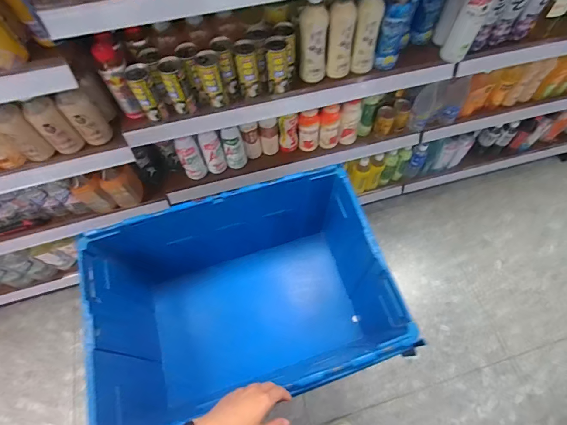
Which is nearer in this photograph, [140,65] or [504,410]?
[140,65]

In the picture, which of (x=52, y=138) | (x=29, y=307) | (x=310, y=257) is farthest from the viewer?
(x=29, y=307)

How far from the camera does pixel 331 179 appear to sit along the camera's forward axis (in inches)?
30.95

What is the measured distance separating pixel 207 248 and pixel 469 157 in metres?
1.131

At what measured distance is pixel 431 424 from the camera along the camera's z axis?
1.127 metres

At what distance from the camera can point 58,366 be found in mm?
1313

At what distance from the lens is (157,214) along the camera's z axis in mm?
737

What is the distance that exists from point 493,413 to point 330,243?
0.877 m

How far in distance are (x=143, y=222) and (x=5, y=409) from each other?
3.410 ft

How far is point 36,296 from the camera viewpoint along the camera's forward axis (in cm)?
133.6

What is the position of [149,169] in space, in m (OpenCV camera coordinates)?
(-0.412, -0.134, 1.070)

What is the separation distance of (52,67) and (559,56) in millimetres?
1389

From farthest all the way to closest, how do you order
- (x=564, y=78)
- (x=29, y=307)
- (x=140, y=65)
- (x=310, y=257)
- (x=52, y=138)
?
(x=29, y=307), (x=564, y=78), (x=310, y=257), (x=52, y=138), (x=140, y=65)

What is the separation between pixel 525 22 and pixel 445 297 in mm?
970

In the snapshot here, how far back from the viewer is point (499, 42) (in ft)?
2.948

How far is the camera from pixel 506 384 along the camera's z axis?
1174mm

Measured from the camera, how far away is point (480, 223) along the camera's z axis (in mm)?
1454

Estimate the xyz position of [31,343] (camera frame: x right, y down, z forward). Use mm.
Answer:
(-935, 489, 1312)

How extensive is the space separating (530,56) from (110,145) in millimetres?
1243

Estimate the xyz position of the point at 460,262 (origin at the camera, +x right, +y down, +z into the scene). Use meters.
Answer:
(0.756, 0.214, 1.393)

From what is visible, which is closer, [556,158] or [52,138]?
[52,138]

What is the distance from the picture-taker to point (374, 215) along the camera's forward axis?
4.873ft

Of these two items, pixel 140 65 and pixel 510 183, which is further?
pixel 510 183
